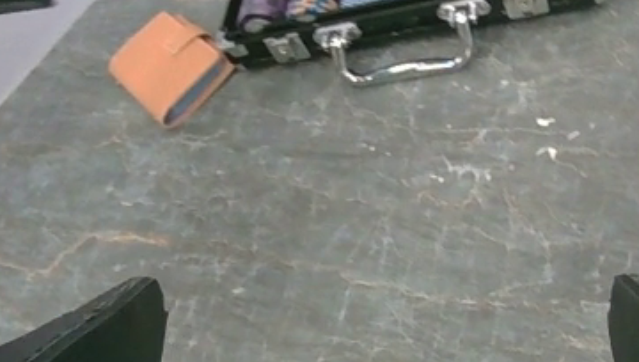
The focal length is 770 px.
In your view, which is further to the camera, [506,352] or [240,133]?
[240,133]

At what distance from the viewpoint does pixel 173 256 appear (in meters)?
0.55

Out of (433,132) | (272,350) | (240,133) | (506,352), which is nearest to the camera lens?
(506,352)

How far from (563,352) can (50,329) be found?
33.3 centimetres

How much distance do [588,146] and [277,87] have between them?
0.819 ft

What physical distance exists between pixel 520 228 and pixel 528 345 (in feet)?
0.24

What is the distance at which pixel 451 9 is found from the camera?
0.52 m

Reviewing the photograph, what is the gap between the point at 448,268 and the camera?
451 millimetres

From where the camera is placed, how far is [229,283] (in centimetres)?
51.5

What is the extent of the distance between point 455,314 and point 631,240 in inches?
4.22

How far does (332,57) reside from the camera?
1.898 ft

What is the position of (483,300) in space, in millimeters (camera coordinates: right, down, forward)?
(95, 69, 430)

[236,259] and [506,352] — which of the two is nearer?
[506,352]

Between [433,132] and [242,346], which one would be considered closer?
[242,346]

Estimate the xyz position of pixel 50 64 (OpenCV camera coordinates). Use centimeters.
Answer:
(-25.1, -10.9, 75.5)

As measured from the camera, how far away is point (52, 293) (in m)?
0.58

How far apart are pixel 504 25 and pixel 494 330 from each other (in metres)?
0.23

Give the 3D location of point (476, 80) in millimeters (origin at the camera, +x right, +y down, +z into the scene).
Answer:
(110, -69, 524)

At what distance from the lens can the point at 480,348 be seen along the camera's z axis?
16.32 inches

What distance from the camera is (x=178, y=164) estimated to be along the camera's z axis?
0.60 meters

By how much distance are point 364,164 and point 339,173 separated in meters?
0.02

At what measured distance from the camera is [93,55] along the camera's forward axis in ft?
2.40

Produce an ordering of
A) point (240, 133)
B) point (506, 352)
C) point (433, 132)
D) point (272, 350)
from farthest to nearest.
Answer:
point (240, 133), point (433, 132), point (272, 350), point (506, 352)
